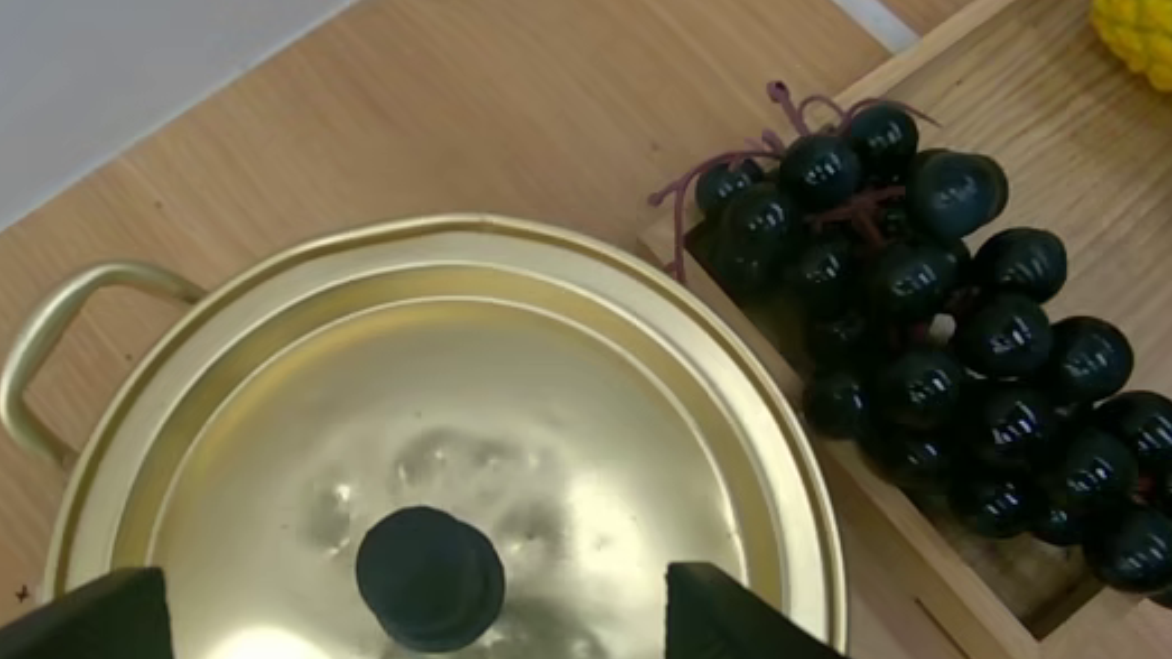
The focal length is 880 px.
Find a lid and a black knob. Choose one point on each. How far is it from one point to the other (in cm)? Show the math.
Lid: at (518, 431), depth ≈ 19.4 cm
Black knob: at (431, 579), depth ≈ 16.0 cm
Gap across the image ≈ 3.0 cm
Depth gap = 19.4 - 16.0 = 3.4 cm
Straight-line distance = sqrt(gap across the image^2 + depth gap^2) = sqrt(3.0^2 + 3.4^2) = 4.5 cm
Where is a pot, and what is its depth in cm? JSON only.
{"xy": [59, 335], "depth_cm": 19.4}
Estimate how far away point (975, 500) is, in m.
0.22
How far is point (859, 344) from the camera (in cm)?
22.7
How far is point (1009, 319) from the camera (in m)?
0.21
